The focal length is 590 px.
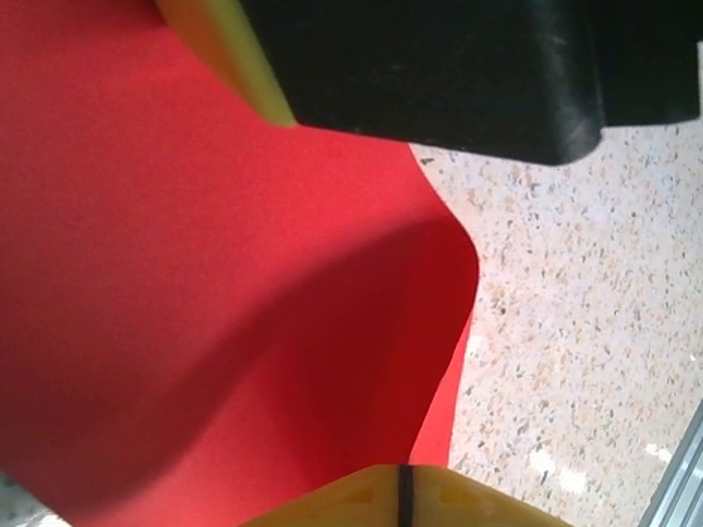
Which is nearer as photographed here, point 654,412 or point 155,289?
point 155,289

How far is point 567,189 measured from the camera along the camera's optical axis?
7.18 inches

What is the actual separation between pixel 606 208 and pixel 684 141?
0.229ft

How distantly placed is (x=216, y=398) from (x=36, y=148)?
53 millimetres

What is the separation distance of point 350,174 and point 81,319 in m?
0.06

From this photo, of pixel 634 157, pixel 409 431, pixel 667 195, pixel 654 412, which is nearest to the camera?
pixel 409 431

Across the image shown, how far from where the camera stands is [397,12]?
0.192 ft

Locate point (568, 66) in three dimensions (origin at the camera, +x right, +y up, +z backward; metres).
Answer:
(0.022, 0.020, -0.057)

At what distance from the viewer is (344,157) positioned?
0.409 feet

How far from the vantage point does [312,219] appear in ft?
0.40

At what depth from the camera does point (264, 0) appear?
0.207 feet

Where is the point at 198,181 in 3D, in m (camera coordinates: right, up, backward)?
(-0.027, 0.014, -0.106)

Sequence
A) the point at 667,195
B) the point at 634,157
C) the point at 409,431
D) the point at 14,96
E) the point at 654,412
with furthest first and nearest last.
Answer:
the point at 654,412 > the point at 667,195 > the point at 634,157 > the point at 409,431 > the point at 14,96

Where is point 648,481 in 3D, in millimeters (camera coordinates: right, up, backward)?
(142, -104, -264)

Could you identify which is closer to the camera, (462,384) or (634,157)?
(462,384)

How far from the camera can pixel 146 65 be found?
9.7 cm

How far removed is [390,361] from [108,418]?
0.06 m

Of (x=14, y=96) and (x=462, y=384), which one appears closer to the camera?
(x=14, y=96)

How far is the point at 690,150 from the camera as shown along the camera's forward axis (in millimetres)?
241

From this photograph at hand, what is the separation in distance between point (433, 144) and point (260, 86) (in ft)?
0.07

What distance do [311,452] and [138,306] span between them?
0.05 metres

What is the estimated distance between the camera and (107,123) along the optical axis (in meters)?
0.10

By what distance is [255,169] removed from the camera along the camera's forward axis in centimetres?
11.2
